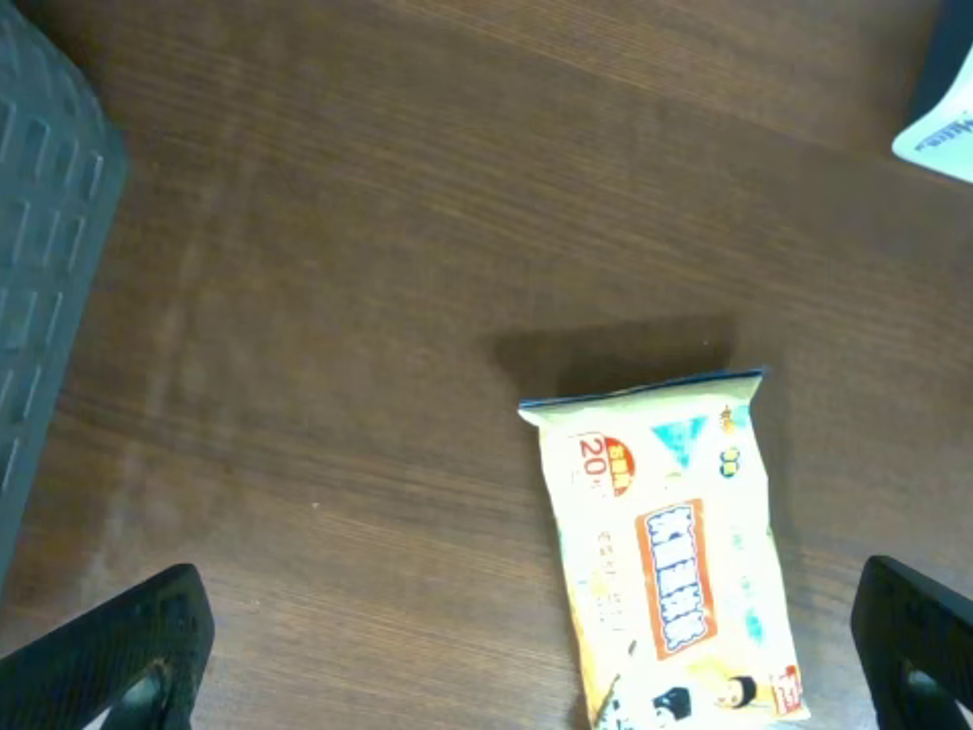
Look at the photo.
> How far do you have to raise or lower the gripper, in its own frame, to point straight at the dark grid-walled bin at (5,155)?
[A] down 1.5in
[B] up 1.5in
[B]
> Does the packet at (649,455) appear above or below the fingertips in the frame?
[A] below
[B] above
[B]
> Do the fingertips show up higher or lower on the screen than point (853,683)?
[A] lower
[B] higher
[B]
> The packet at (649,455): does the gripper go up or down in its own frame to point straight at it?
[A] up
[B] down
[B]
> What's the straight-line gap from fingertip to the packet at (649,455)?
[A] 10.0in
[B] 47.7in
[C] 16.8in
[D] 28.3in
[A]
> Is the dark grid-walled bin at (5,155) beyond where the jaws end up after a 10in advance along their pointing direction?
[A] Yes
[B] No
[B]
